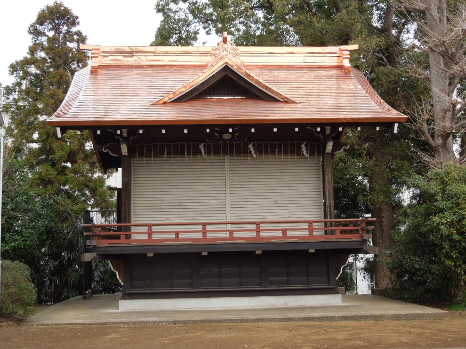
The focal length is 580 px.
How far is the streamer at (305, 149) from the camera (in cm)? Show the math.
Edge pixels: (303, 142), (306, 157)
True size: about 39.6 cm
Size in pixels = sqrt((306 - 303)^2 + (157 - 142)^2) = 15 px
Distance from the camera = focal length * true size / size in pixels = 580 * 39.6 / 15 = 1531.2 cm
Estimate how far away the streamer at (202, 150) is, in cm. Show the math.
Edge pixels: (202, 143), (204, 157)
True size: about 36.9 cm
Size in pixels = sqrt((204 - 202)^2 + (157 - 143)^2) = 14 px
Distance from the camera = focal length * true size / size in pixels = 580 * 36.9 / 14 = 1528.7 cm
